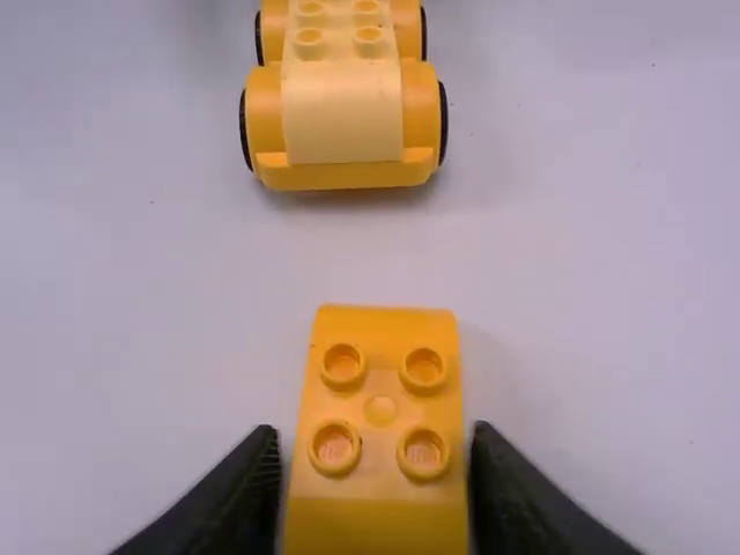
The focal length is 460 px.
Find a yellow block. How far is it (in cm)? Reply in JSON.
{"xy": [378, 456], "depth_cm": 8.4}
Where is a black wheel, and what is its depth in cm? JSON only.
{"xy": [243, 109], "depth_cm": 13.2}
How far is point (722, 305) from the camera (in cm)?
12.5
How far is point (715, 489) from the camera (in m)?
0.10
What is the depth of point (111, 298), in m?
0.13
